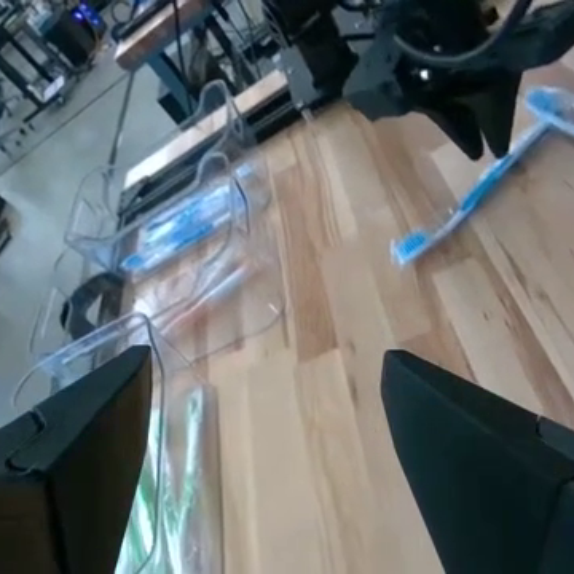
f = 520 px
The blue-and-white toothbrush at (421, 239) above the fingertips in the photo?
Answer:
yes
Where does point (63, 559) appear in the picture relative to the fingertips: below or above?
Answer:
below
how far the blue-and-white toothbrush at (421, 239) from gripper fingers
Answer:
369 millimeters
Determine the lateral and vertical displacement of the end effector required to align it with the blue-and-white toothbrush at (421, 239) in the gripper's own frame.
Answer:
right 156 millimeters, down 53 millimeters
